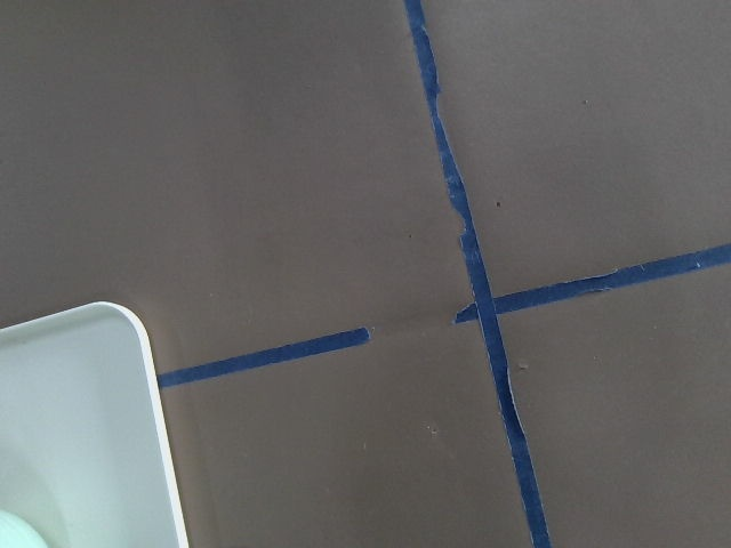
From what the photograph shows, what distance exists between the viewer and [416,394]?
0.317 metres

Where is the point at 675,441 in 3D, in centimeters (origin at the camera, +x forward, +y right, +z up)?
(28.3, 16.6, -9.1)

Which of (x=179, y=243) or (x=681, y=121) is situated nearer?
(x=681, y=121)

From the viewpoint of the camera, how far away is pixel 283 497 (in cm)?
33.4

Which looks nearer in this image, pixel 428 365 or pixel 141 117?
pixel 428 365

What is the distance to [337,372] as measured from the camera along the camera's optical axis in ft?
1.081

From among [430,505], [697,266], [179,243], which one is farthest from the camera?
[179,243]

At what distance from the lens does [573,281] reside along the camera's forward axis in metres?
0.298

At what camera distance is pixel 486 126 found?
1.028 feet

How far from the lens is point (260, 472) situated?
339mm

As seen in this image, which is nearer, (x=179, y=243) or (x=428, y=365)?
(x=428, y=365)

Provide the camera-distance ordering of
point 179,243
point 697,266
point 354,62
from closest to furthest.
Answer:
point 697,266 → point 354,62 → point 179,243

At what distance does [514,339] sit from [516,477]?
79 millimetres

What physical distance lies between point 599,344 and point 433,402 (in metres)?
0.099

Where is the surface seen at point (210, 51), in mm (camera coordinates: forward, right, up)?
(360, -106, 150)

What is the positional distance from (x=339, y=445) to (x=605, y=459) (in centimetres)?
15.3

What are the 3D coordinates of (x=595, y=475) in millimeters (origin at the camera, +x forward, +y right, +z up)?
(292, 127, -113)

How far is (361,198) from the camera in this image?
330mm

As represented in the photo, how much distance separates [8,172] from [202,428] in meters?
0.246

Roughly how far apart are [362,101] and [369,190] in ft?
0.186

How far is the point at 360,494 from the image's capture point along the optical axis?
323mm

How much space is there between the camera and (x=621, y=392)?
11.43 inches

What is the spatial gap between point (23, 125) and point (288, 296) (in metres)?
0.250
